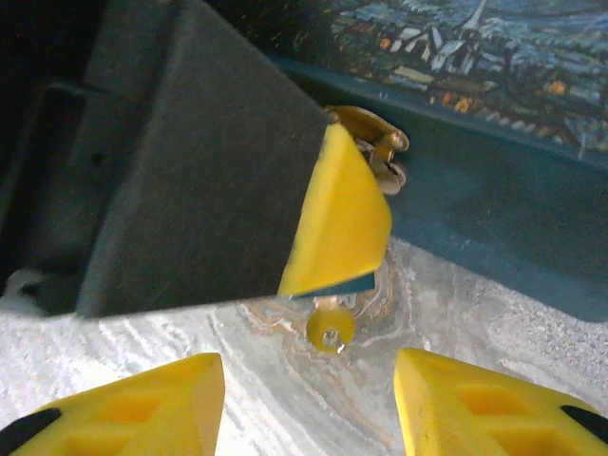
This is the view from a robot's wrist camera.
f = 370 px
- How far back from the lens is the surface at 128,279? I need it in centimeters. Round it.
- 6 centimeters.
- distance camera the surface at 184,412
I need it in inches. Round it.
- 3 inches.
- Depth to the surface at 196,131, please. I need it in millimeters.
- 64 millimeters.
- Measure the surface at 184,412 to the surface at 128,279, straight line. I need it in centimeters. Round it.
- 3 centimeters.
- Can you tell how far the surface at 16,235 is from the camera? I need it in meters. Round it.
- 0.06 meters.
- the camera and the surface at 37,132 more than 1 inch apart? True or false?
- True.
